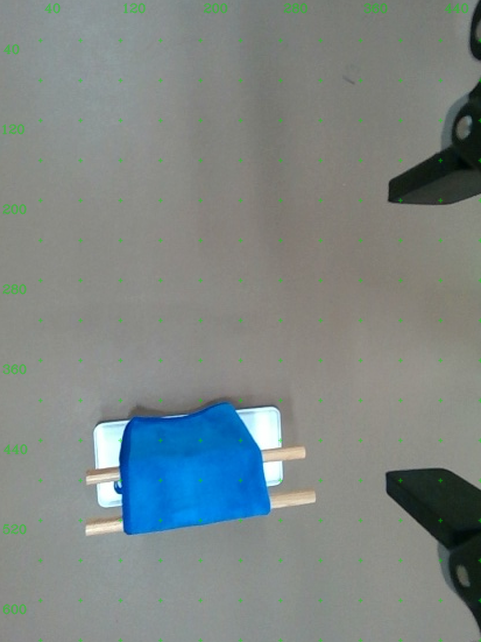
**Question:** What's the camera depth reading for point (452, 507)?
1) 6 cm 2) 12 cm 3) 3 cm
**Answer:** 2

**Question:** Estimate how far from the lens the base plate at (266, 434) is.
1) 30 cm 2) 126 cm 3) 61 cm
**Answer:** 3

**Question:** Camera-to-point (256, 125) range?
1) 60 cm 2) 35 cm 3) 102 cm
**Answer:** 1

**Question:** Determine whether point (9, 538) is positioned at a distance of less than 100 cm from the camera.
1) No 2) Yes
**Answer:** 2

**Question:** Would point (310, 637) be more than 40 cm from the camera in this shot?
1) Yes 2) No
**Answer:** 1

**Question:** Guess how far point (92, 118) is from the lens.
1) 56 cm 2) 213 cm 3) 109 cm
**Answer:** 1

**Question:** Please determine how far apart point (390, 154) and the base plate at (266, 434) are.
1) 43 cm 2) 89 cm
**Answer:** 1

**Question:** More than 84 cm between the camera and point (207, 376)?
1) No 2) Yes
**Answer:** 1

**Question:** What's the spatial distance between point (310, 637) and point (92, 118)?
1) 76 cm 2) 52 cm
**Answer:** 1

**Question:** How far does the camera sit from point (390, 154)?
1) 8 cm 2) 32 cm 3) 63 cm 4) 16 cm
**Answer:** 3

